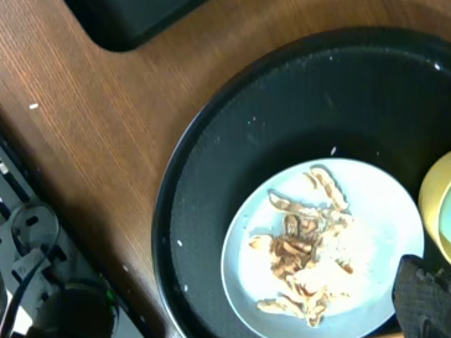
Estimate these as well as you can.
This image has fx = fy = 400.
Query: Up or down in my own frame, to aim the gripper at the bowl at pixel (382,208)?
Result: down
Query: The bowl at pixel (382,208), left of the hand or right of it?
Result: right
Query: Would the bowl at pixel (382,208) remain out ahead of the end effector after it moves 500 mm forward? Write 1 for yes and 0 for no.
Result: 0
